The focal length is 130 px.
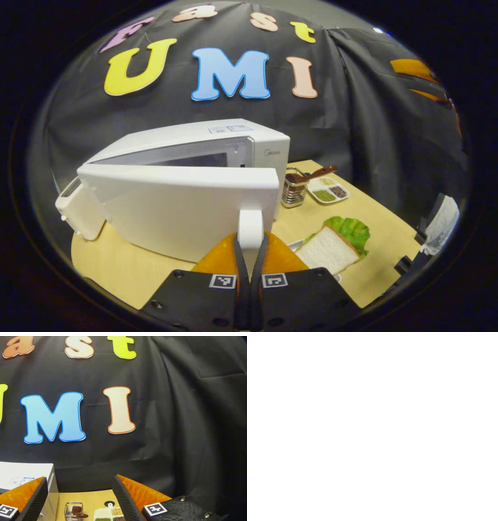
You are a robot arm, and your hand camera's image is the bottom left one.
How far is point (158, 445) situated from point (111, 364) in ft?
2.099

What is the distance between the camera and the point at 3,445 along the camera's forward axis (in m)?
0.474

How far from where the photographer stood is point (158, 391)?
809 millimetres

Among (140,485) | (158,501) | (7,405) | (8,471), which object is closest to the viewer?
(158,501)

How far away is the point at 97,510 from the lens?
1.541ft

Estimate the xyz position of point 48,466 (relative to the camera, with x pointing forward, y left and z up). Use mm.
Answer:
(503, 331, -211)

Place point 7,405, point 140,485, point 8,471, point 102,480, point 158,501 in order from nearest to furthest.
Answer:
point 158,501 → point 140,485 → point 8,471 → point 7,405 → point 102,480

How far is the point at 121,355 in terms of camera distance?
741mm

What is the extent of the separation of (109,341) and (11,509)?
3.270 ft

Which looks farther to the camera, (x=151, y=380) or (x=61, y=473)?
(x=151, y=380)

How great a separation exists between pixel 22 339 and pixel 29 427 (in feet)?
2.225

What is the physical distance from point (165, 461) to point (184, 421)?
31.3 centimetres

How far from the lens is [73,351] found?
0.615 metres

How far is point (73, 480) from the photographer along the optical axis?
25.62 inches

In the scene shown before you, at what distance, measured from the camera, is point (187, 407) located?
727mm

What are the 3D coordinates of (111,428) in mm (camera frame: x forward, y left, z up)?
(731, 70, 0)

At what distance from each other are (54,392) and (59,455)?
1.301ft

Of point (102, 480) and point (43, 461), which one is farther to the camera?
point (102, 480)

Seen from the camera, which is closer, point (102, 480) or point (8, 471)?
point (8, 471)

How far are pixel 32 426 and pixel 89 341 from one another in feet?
2.349

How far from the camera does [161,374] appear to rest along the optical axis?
80.3 centimetres

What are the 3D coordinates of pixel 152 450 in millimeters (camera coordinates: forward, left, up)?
(817, -195, -159)

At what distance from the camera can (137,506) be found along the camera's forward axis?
0.087 m
